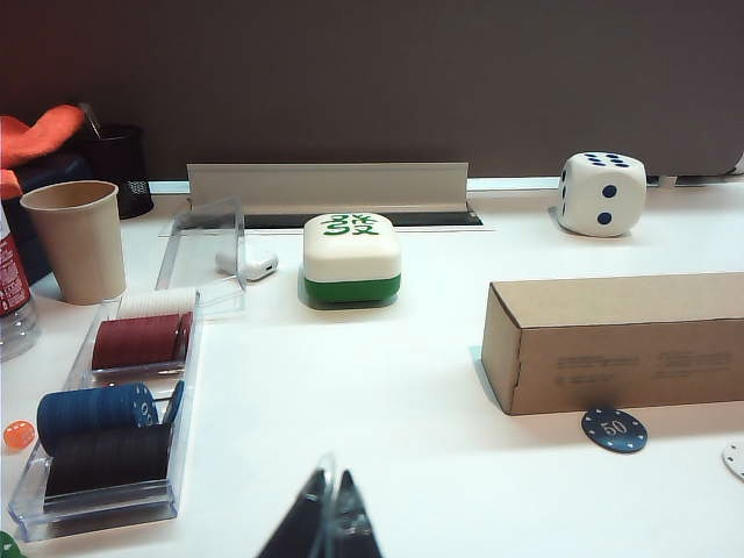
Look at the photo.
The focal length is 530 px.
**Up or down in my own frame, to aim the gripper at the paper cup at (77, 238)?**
down

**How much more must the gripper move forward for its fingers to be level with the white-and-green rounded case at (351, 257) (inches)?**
about 13.1 inches

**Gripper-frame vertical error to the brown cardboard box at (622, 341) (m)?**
down by 0.113 meters

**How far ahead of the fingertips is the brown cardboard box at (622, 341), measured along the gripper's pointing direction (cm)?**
about 20.7 centimeters

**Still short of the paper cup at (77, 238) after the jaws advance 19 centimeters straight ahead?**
yep

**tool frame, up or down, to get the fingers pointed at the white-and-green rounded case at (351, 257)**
down

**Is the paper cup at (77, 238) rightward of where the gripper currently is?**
nope

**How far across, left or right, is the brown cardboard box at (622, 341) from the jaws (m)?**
right by 0.157 meters

